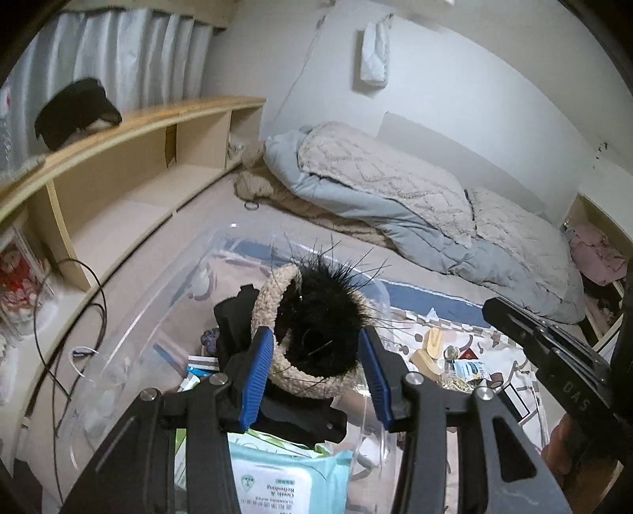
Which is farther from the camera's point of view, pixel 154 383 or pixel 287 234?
pixel 287 234

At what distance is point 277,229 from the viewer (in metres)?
0.717

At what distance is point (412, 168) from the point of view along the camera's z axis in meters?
0.787

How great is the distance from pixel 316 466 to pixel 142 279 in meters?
0.500

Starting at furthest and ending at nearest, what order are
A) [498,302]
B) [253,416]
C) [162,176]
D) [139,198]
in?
1. [162,176]
2. [139,198]
3. [498,302]
4. [253,416]

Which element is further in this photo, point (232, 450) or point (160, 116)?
point (160, 116)

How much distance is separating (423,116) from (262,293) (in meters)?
1.118

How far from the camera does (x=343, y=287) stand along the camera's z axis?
1.024 feet

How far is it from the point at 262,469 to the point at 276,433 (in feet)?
0.214

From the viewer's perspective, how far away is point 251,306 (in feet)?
1.094

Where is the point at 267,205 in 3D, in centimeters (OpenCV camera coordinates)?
(-15.9, -22.0, 79.0)

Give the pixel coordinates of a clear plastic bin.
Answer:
(166,316)

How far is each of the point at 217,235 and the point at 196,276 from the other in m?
0.206

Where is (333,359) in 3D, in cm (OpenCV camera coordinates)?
(2.1, 9.8, 25.4)

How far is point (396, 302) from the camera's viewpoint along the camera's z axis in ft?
1.912

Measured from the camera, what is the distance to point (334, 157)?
0.725 metres

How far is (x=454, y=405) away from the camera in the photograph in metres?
0.064

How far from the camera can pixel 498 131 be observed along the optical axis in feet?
2.636
